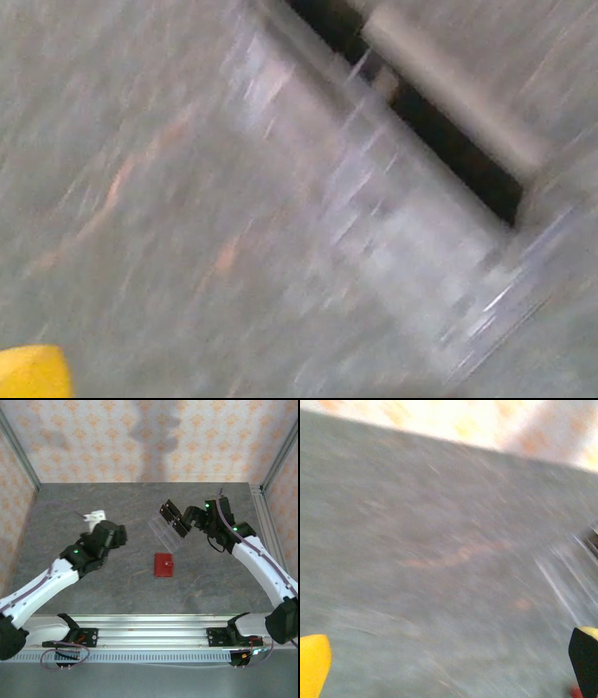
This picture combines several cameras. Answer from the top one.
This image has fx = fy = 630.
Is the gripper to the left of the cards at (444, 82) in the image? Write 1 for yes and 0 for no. 1
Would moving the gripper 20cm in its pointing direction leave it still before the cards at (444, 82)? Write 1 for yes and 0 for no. 0
